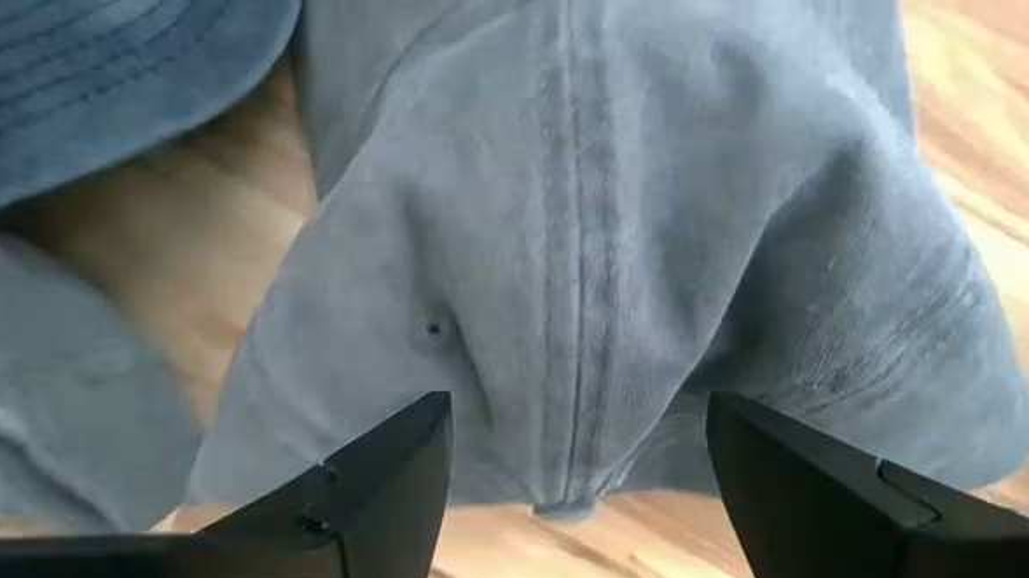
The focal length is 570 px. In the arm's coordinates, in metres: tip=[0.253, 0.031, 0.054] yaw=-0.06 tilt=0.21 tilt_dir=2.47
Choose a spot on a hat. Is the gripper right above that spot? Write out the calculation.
Hat: pixel (100, 75)
Spot straight below the gripper: (591, 410)
Offset right in the image ≈ -0.126 m
Offset up in the image ≈ 0.068 m
Image right, in the arm's axes = (cos(yaw), sin(yaw)) = (cos(-0.06), sin(-0.06)) = (0.998, -0.060)
Image up, in the arm's axes = (-sin(yaw), cos(yaw)) = (0.060, 0.998)
Move = offset right * image right + offset up * image up = -0.126 * (0.998, -0.060) + 0.068 * (0.060, 0.998) = (-0.122, 0.075) m
Goal = tip + move = (0.253, 0.031) + (-0.122, 0.075) = (0.131, 0.106) m
Length of the move = sqrt((-0.122)^2 + 0.075^2) = 0.143 m
Lined up (within 0.02 m)? 0.143 >= 0.02, so no
